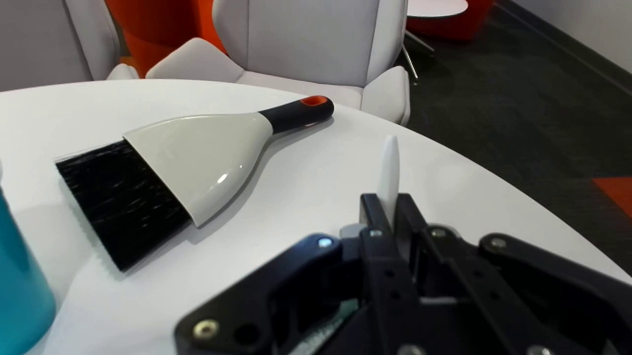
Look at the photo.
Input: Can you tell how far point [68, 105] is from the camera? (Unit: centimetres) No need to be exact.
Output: Maybe 43 centimetres.
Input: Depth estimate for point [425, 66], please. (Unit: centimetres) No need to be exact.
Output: 235 centimetres, roughly.
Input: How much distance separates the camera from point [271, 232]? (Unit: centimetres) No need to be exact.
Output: Estimated at 31 centimetres.
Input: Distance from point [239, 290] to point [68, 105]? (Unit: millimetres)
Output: They're about 452 millimetres apart.
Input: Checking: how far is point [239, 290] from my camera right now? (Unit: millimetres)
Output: Around 97 millimetres.
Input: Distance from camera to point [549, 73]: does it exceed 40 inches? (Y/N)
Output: Y
